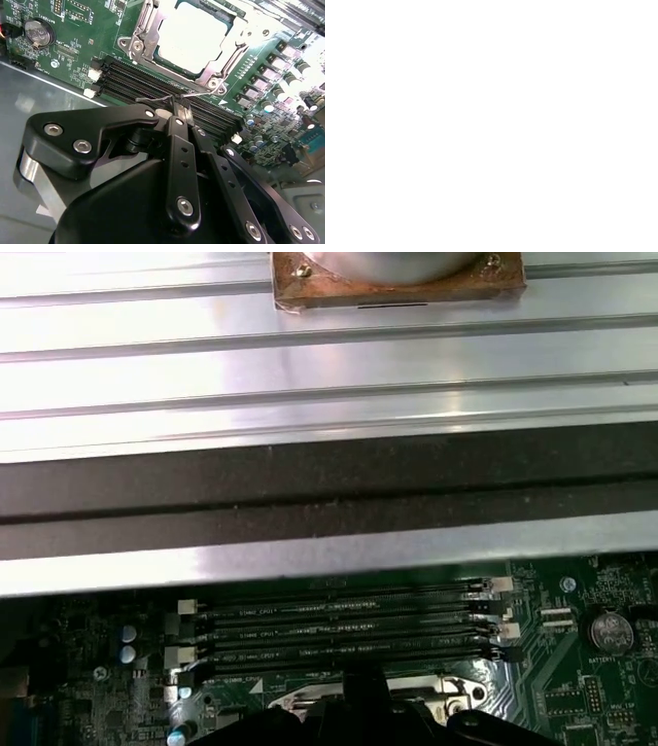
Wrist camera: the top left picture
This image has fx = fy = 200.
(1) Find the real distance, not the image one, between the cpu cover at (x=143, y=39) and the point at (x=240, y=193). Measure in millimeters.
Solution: ~127 mm
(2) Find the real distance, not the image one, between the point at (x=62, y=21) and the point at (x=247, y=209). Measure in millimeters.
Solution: ~179 mm
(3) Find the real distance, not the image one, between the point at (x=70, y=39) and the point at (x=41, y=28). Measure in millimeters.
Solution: ~21 mm
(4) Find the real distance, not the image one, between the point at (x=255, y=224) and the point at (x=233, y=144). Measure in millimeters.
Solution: ~133 mm
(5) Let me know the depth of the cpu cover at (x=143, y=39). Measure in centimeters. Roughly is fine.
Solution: ~16 cm
